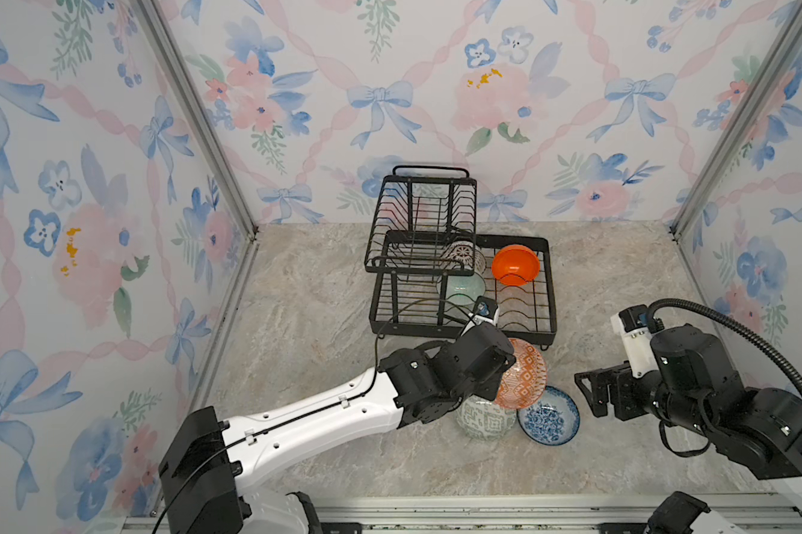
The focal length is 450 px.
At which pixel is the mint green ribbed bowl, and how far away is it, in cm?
(462, 291), 106.4 cm
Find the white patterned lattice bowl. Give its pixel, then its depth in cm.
(458, 260), 80.5 cm
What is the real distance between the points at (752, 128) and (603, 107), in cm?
33.0
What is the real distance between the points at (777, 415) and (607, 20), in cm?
75.0
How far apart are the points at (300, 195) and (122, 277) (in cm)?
50.6
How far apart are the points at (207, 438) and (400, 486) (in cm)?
48.1
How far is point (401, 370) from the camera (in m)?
0.53
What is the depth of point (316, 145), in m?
1.07
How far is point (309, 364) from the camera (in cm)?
97.5
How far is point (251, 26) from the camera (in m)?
0.86
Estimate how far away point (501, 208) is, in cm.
123.0
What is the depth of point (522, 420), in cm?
86.8
